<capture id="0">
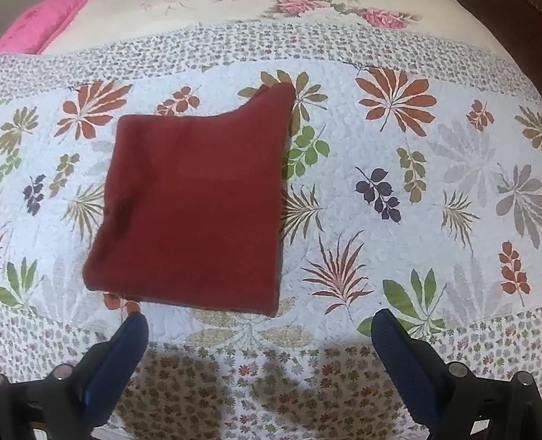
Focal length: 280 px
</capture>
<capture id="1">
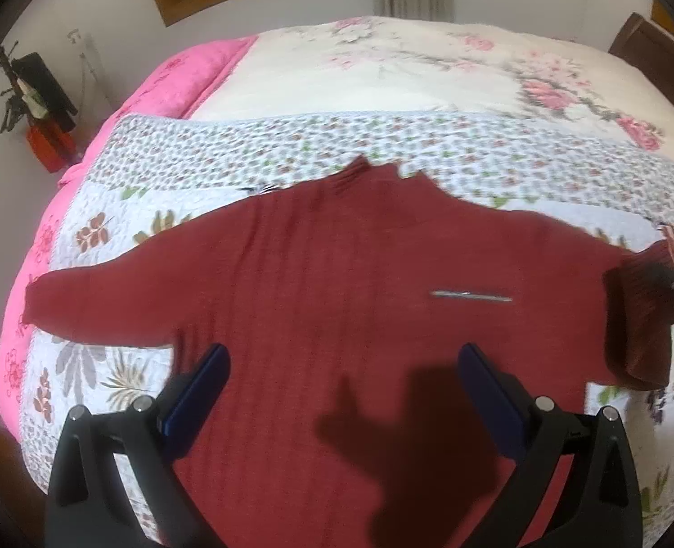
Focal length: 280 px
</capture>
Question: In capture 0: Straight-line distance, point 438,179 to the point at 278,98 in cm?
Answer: 28 cm

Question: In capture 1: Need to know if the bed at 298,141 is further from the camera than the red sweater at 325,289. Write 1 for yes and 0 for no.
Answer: 1

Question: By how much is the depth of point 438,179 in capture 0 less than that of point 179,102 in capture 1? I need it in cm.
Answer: 9 cm

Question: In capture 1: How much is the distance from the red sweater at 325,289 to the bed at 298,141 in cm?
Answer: 22 cm

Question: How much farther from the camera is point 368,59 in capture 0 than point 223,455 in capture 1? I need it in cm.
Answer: 22 cm

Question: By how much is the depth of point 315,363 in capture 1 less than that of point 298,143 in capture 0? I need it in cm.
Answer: 14 cm

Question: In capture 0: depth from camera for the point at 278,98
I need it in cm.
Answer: 41 cm

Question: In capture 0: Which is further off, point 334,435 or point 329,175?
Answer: point 329,175

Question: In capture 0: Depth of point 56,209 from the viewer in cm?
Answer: 33 cm

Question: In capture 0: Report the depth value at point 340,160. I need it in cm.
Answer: 38 cm

